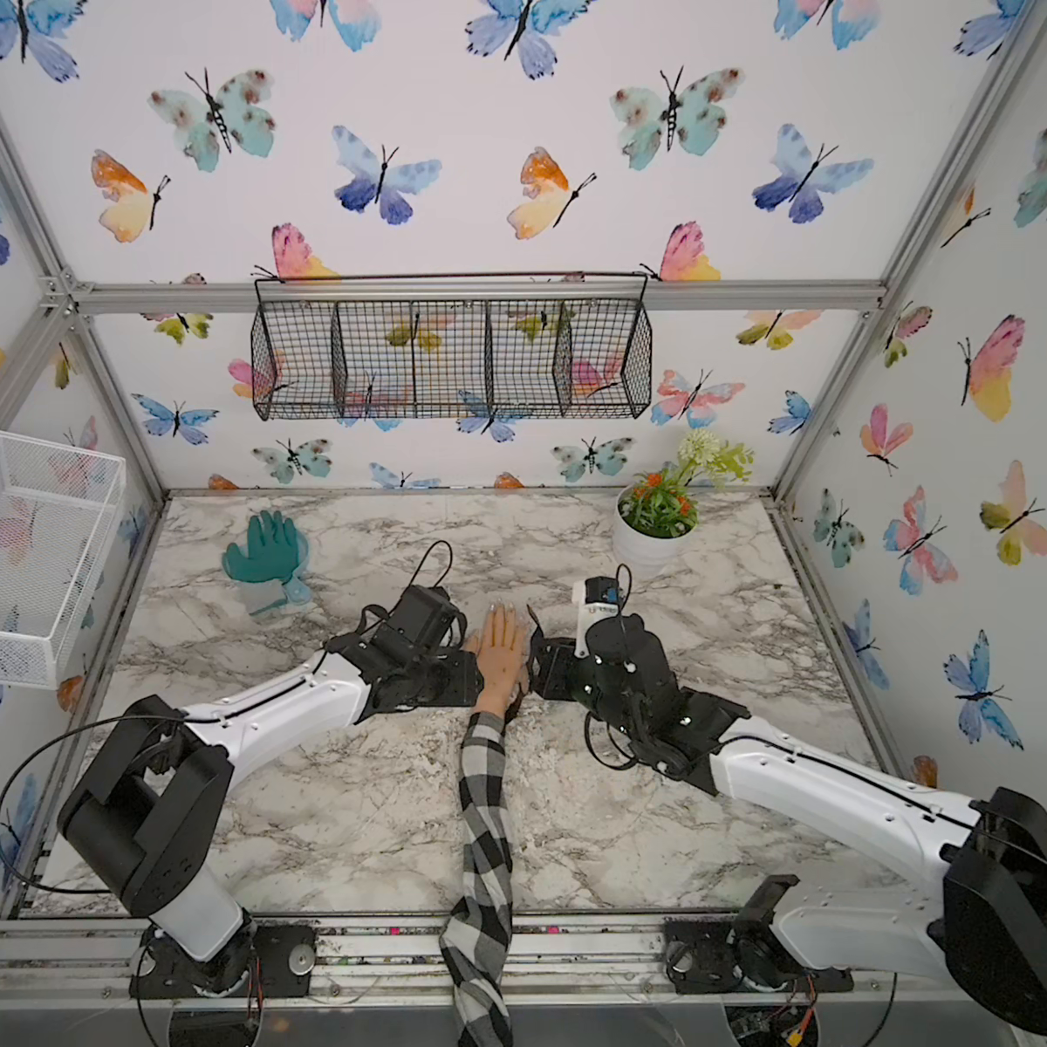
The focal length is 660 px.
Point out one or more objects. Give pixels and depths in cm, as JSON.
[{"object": "potted plant white pot", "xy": [657, 512], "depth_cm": 100.0}, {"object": "green rubber glove", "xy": [278, 549], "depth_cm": 114.1}]
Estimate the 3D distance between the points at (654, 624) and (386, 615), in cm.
53.3
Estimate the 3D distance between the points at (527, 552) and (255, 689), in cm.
69.0
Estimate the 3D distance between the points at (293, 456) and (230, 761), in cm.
82.6
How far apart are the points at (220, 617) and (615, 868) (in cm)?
68.8
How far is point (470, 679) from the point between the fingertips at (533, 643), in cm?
9.8
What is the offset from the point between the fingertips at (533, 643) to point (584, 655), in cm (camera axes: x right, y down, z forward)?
4.2, 0.0, -9.8
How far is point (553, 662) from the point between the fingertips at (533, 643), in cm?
11.0
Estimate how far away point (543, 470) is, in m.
1.243
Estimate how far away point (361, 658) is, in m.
0.641
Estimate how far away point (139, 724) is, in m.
0.470
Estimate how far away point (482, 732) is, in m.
0.882
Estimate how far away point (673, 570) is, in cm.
112.0
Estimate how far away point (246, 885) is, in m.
0.814
